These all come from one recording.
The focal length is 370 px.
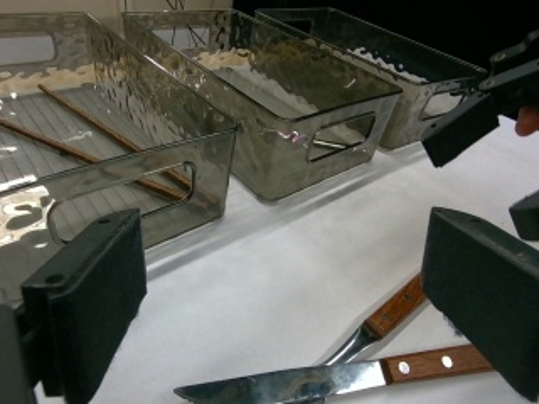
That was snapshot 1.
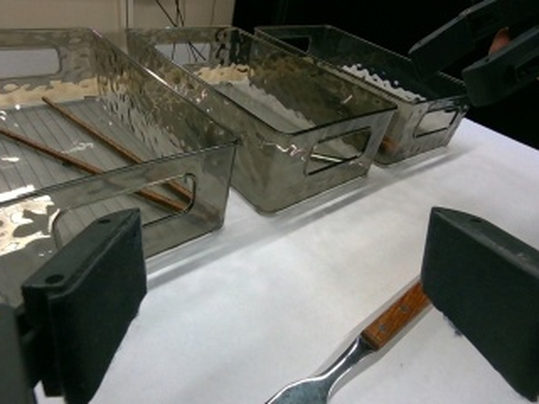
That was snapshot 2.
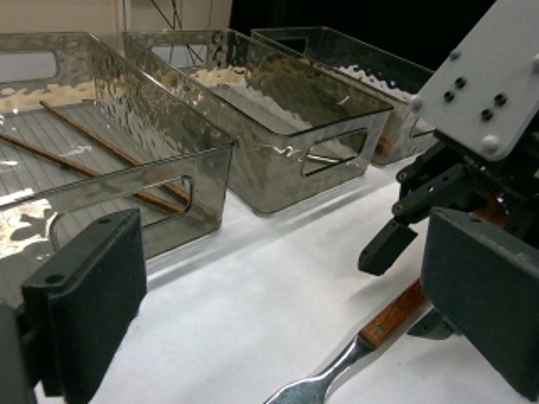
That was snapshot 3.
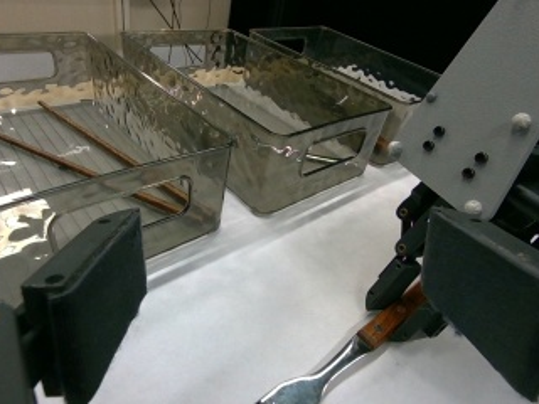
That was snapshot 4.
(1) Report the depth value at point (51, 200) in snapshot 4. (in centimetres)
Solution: Roughly 17.0 centimetres from the viewpoint.
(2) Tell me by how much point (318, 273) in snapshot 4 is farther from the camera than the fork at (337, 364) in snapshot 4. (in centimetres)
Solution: About 5.9 centimetres further away.
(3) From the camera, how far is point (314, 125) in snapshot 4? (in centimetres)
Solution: 42.7 centimetres from the camera.
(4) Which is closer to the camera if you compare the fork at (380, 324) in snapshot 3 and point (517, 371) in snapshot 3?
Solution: That would be point (517, 371) in snapshot 3.
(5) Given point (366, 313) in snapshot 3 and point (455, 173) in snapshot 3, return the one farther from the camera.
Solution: point (366, 313) in snapshot 3
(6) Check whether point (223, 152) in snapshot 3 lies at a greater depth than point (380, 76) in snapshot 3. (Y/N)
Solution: N.
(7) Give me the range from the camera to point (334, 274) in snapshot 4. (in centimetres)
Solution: Estimated at 26.6 centimetres.
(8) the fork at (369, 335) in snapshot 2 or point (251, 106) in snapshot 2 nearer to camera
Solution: The fork at (369, 335) in snapshot 2, it seems.
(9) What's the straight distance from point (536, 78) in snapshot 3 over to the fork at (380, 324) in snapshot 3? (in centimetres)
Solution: Looks like 14.8 centimetres.
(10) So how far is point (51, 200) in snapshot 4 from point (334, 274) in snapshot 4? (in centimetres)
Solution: 18.7 centimetres
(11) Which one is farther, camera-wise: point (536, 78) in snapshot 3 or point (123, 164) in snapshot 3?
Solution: Point (123, 164) in snapshot 3 is farther.
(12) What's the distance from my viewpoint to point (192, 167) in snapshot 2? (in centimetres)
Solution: Roughly 21.8 centimetres.
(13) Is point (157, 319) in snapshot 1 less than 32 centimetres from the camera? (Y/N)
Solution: Y.
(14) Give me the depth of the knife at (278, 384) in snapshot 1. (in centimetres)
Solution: Maybe 17.7 centimetres.
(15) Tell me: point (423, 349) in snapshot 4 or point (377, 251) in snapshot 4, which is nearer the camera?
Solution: Going with point (423, 349) in snapshot 4.
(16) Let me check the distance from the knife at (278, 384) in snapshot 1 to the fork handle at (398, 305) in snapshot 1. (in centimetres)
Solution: About 9.1 centimetres, straight-line.
